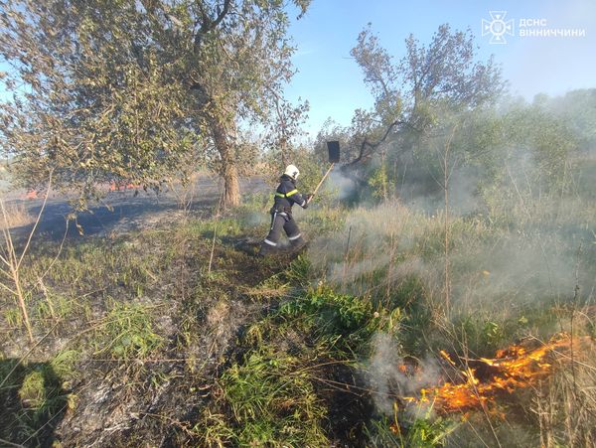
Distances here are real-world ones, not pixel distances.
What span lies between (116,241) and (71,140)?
8.33ft

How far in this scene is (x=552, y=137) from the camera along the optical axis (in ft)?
24.7

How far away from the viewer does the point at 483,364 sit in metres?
2.46

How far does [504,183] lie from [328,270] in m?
6.75

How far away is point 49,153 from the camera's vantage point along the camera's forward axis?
14.3 ft

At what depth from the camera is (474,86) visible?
12.7 metres

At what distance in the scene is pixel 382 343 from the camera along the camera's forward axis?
2730 mm

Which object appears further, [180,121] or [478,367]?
[180,121]

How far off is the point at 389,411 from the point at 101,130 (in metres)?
5.11

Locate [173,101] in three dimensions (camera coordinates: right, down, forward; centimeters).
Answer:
(-214, -210, 499)

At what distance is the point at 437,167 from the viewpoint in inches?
354

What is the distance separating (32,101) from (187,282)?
4075 mm

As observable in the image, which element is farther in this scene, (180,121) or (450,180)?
(450,180)

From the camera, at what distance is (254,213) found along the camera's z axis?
823cm

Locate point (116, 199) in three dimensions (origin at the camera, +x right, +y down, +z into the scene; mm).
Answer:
(-8340, -1143, 13352)

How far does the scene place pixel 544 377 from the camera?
2.09m

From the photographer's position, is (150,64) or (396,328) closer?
(396,328)

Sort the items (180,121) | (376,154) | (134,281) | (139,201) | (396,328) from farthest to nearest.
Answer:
(139,201), (376,154), (180,121), (134,281), (396,328)

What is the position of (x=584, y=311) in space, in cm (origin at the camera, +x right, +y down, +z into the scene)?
(269, 82, 272)

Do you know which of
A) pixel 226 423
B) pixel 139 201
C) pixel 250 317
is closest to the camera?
pixel 226 423

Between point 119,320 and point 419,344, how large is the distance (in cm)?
325

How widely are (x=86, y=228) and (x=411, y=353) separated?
964 centimetres

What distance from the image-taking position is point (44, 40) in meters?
5.05
